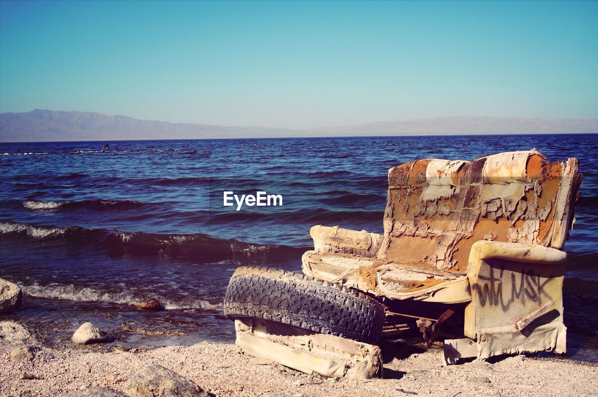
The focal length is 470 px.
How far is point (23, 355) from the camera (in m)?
3.775
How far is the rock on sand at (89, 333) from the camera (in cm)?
449.6
